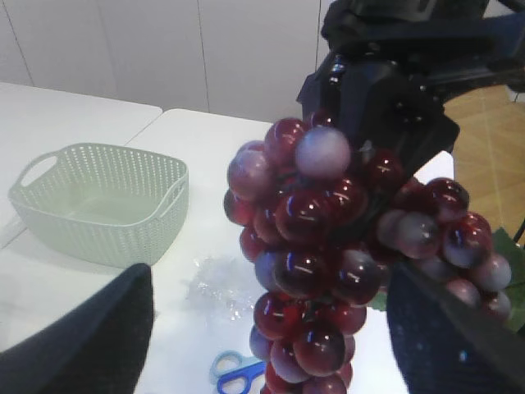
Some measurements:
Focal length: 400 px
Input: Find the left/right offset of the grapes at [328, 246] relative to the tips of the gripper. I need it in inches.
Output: right by 1 inch
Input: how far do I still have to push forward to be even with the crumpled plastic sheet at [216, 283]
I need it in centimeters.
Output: 33 centimeters
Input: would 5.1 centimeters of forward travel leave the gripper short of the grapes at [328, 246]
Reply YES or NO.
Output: NO
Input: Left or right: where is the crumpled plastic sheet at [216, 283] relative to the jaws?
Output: left
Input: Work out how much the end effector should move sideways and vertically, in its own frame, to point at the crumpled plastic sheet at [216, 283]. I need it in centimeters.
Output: left by 6 centimeters; down by 23 centimeters
